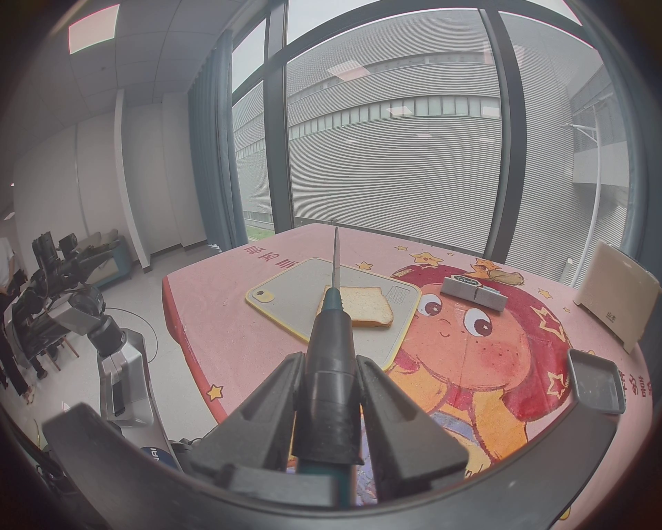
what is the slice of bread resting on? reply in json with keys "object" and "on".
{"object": "slice of bread", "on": "cutting board"}
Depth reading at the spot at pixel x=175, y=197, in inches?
89.5
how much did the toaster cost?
i can't tell the toaster's price from a photo.
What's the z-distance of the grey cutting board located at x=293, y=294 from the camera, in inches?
11.2
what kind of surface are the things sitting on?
they're on a table with a pink cover that has a big cartoon girl printed on it.
